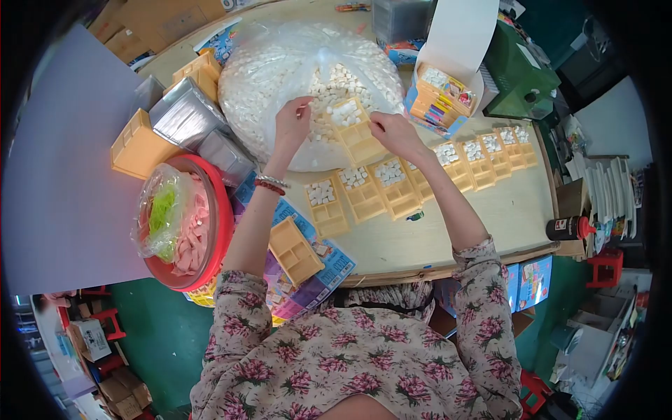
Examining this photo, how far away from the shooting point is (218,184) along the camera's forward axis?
1.331 ft

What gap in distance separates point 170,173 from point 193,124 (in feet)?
0.482

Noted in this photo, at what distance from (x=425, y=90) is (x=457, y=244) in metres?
0.336

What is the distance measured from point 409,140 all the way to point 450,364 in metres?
0.318

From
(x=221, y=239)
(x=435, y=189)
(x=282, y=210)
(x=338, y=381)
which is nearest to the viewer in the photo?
(x=338, y=381)

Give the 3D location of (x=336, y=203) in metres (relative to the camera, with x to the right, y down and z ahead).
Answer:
(0.013, -0.032, 0.490)

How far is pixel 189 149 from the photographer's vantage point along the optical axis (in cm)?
46.2

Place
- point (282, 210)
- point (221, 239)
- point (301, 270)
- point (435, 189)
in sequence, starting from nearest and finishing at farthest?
point (435, 189) < point (221, 239) < point (301, 270) < point (282, 210)

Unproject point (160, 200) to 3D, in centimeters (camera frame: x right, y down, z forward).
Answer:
(-41.4, -4.0, 39.7)

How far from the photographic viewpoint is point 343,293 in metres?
0.467

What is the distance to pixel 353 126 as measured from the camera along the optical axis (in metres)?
0.384

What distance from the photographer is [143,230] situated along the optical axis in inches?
14.95

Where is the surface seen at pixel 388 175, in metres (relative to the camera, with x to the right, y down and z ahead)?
(0.132, -0.095, 0.477)

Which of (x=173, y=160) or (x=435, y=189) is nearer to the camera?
(x=435, y=189)

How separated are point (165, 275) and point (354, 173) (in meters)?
0.522

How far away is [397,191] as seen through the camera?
1.568 feet

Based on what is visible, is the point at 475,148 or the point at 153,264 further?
the point at 475,148

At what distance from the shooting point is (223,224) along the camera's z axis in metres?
0.395

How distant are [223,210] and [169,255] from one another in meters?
0.200

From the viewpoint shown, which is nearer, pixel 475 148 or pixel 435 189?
pixel 435 189

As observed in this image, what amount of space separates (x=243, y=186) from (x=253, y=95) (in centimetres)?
23.4

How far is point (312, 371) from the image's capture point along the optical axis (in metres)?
0.204

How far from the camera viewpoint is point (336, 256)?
486 mm
